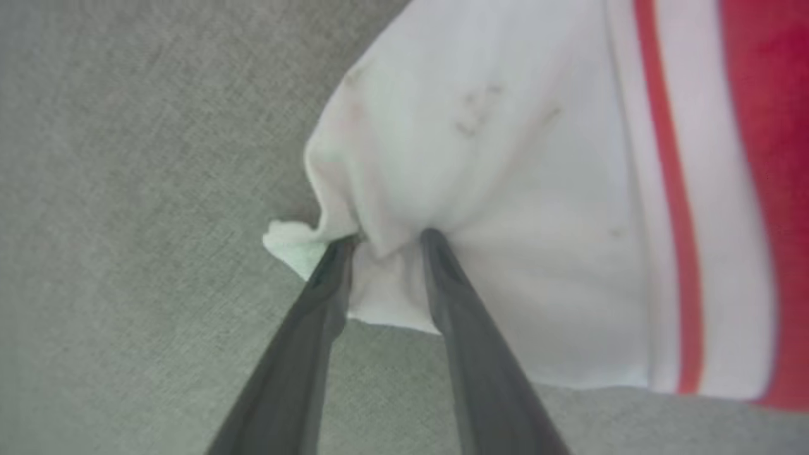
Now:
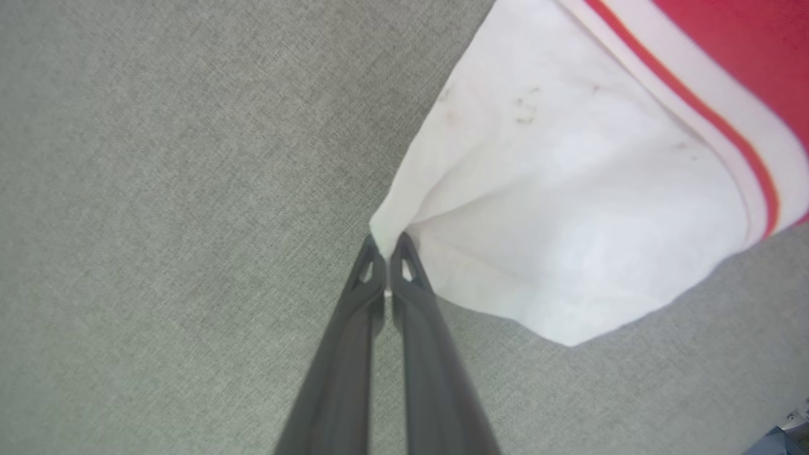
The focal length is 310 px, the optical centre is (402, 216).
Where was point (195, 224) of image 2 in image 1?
[189, 320]
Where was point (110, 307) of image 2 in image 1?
[101, 382]
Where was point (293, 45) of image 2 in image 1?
[317, 99]
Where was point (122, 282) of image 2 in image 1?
[109, 362]
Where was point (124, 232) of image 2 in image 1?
[101, 314]
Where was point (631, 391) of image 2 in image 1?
out of view
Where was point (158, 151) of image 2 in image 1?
[126, 227]
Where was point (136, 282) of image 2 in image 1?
[126, 365]
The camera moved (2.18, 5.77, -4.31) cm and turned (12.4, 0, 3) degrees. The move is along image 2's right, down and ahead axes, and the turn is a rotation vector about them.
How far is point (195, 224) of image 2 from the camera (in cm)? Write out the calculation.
Match in image 1: (189, 320)
Lens distortion: small
With the camera's turn undone = (189, 320) rotated by (-12.4, 0, -3) degrees = (174, 415)
Shift in y = 415 - 224 = 191 px
Pixels from centre = 415 - 216 = 199 px
Depth = (focal length * move down - pixels from centre * move ahead) / shift = (310 * 5.77 - 199 * (-4.31)) / 191 = (1788.7 - (-857.69)) / 191 = 2646.39 / 191 = 13.9 cm
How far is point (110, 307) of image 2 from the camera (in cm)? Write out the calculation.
Match in image 1: (101, 382)
Lens distortion: too large to triangulate
Estimated depth: about 15.0 cm
